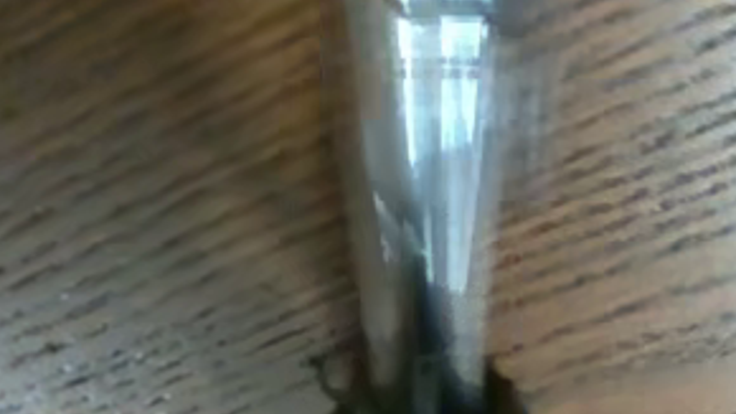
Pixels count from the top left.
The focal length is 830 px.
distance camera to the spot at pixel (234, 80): 7 centimetres
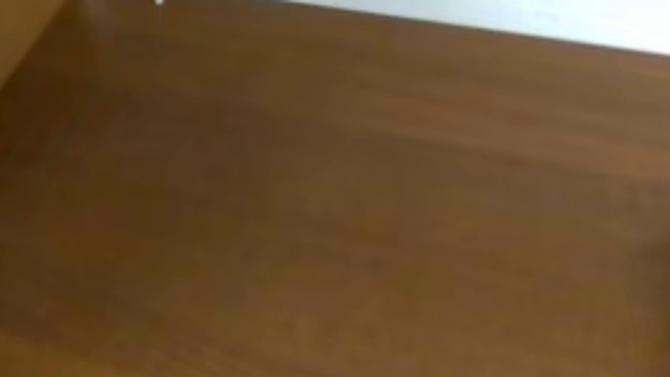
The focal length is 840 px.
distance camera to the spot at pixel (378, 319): 65 centimetres
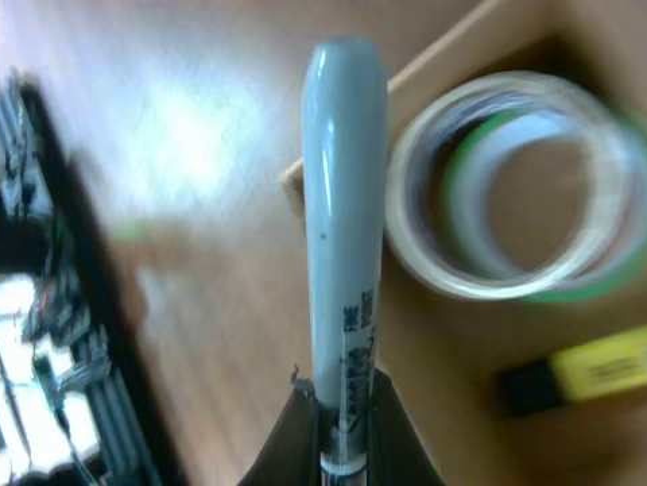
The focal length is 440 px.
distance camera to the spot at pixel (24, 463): 49 centimetres
